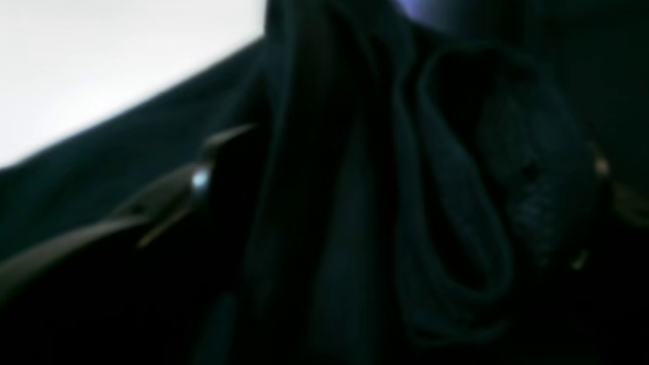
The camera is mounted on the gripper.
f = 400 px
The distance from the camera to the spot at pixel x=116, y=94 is 0.199 m.
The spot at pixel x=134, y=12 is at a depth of 0.205 m.
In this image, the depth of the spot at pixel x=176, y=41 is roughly 0.200 m.
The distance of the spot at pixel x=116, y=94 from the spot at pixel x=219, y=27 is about 0.056 m.
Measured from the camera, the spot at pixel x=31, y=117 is 0.201 m away.
